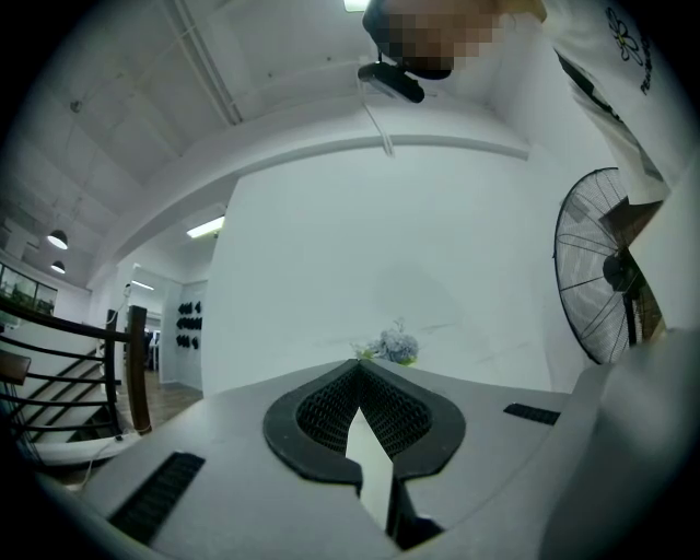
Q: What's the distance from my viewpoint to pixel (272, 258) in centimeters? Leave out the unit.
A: 65.4
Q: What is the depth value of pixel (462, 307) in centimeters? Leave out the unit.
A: 51.9
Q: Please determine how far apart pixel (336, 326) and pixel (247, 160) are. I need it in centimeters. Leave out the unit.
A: 120.5
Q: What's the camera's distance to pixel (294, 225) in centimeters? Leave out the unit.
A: 69.6
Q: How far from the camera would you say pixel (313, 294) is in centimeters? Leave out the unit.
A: 58.7
